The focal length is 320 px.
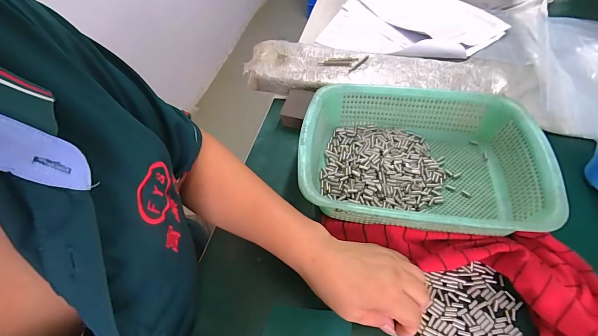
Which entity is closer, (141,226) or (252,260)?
(141,226)

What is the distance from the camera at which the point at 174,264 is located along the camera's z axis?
24.8 centimetres

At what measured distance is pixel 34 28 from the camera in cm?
18.8

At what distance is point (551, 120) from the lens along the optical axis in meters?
0.546

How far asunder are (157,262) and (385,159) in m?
0.328

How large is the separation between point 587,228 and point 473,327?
11.53 inches

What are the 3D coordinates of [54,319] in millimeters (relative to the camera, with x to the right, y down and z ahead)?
(-136, 85, 177)

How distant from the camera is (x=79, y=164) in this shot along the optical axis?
171 mm

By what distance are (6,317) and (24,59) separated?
0.453 feet

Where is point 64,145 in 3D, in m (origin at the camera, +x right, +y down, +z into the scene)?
(-0.123, -0.012, 0.167)

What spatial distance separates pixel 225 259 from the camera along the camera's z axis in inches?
15.13

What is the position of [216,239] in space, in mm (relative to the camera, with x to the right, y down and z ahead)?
(-103, 89, 396)

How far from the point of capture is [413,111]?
48.7 centimetres

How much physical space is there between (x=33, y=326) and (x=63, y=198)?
69 millimetres

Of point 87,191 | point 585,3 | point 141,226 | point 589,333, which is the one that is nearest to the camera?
point 87,191

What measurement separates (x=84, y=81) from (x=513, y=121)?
1.605ft

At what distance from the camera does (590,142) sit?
501 millimetres

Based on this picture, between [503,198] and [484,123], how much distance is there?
0.384 ft

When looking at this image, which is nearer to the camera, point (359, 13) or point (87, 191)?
point (87, 191)

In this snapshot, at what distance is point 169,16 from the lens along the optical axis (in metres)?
1.645

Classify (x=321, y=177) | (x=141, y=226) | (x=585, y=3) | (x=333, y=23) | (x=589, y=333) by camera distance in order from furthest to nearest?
(x=585, y=3)
(x=333, y=23)
(x=321, y=177)
(x=589, y=333)
(x=141, y=226)

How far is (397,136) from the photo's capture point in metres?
0.495

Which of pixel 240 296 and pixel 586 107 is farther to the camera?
pixel 586 107
